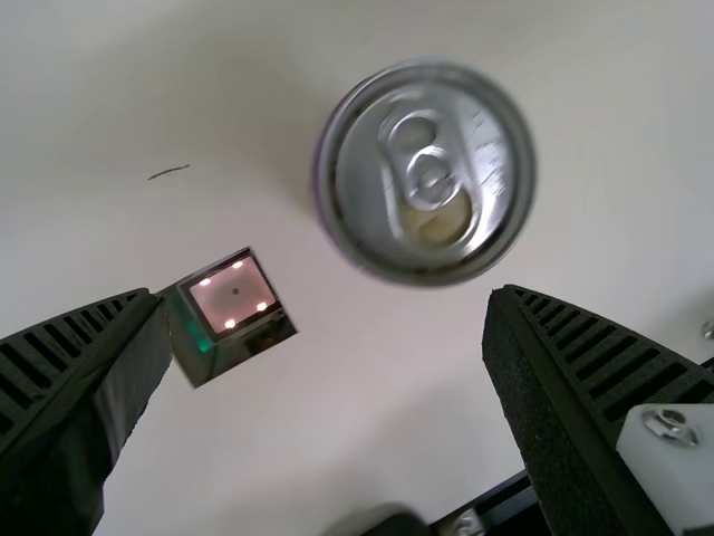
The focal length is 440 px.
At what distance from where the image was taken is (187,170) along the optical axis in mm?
238

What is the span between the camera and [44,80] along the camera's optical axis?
223mm

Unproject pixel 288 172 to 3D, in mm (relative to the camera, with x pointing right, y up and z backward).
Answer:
(-39, 50, -245)

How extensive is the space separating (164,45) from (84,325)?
0.620 feet

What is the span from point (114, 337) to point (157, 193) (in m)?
0.17

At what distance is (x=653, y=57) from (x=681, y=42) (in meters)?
0.02

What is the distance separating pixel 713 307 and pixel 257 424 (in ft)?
1.02

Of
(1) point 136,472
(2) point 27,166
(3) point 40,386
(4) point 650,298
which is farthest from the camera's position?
(4) point 650,298

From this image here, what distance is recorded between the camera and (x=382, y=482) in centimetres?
28.1

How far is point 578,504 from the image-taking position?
0.07 meters

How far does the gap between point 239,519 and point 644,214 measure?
1.058ft

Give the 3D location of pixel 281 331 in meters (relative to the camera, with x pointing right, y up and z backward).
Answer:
(-0.045, -0.041, -0.258)

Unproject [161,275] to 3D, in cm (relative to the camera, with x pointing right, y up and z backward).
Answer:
(-11.1, -0.8, -24.5)

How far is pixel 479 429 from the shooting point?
284 millimetres

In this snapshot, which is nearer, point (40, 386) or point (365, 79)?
point (40, 386)

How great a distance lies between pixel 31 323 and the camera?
241 millimetres

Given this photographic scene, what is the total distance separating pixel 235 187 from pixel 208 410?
134 mm

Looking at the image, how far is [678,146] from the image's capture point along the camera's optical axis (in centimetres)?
27.1

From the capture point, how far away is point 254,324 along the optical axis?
0.26 m

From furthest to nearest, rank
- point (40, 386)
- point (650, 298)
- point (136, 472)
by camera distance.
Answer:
1. point (650, 298)
2. point (136, 472)
3. point (40, 386)

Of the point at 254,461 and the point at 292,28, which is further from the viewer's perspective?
the point at 254,461

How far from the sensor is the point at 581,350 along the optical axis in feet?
0.29
